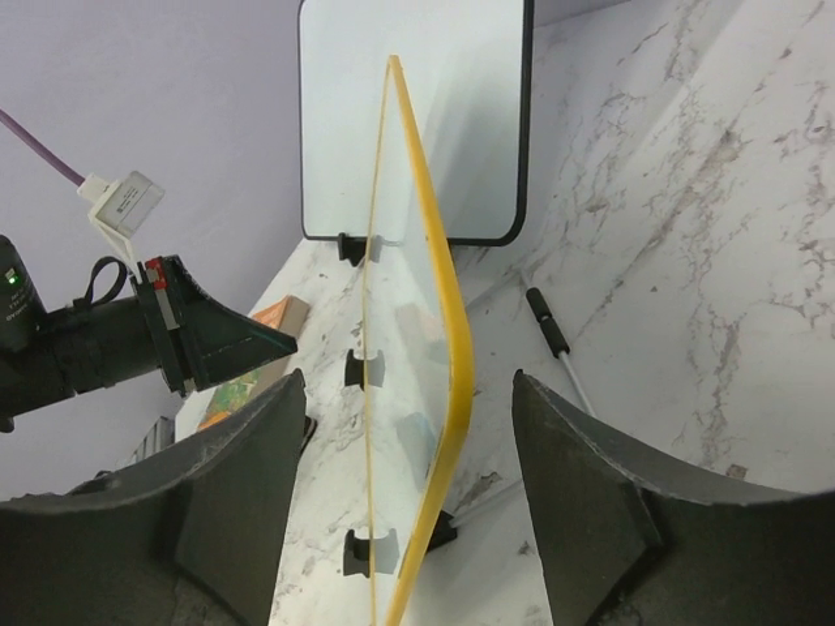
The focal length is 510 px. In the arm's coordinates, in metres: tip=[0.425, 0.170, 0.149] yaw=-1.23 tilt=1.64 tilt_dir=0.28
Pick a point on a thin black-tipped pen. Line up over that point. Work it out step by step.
Thin black-tipped pen: pixel (548, 320)
Where the gripper would land: (624, 531)
Gap right in the picture ≈ -0.005 m
Gap up in the picture ≈ 0.129 m
Picture right, in the arm's axes = (cos(yaw), sin(yaw)) = (cos(-1.23), sin(-1.23)) = (0.334, -0.942)
Picture up, in the arm's axes = (-sin(yaw), cos(yaw)) = (0.942, 0.334)
Move = gap right · picture right + gap up · picture up = -0.005 · (0.334, -0.942) + 0.129 · (0.942, 0.334) = (0.120, 0.048) m
New position = tip + move = (0.425, 0.170) + (0.120, 0.048) = (0.545, 0.218) m
Distance to move = √(0.120² + 0.048²) = 0.129 m
Lined up to begin with (within 0.02 m)? 0.129 ≥ 0.02, so no
